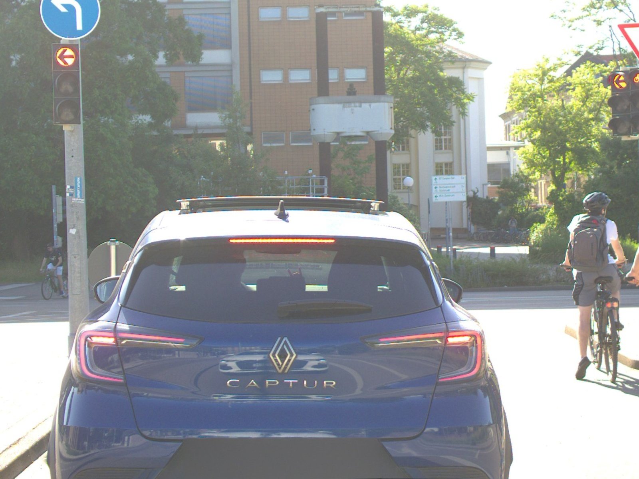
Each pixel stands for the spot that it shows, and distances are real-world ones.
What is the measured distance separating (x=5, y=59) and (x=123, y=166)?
19.6 feet

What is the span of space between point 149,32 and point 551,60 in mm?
31012

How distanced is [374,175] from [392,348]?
61893 millimetres

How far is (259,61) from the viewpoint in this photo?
261 feet

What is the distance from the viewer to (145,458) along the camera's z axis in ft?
15.9

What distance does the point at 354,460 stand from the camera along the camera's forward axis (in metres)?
4.85

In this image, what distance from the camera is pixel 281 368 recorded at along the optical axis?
4.79 metres

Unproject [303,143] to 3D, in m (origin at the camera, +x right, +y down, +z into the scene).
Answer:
(-0.91, -5.56, 79.49)

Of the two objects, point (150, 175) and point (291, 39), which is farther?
point (291, 39)

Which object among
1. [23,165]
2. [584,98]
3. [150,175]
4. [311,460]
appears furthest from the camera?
[584,98]

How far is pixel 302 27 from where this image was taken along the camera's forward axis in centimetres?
7943

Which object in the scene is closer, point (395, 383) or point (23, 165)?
point (395, 383)

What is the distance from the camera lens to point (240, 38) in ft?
261

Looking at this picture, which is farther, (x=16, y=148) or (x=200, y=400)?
(x=16, y=148)

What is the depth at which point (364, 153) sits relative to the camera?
6729 centimetres

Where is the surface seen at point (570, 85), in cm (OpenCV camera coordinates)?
(1298, -790, 7056)

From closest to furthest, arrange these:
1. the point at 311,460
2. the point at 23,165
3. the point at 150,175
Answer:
the point at 311,460
the point at 23,165
the point at 150,175

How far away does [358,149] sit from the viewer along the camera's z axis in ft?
224

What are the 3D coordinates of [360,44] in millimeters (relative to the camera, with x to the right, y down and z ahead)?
(2360, -11295, 79501)

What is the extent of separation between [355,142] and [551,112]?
53.6ft

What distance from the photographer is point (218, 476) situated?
16.0 ft

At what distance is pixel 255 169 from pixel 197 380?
37.5m

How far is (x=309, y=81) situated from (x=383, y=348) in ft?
247
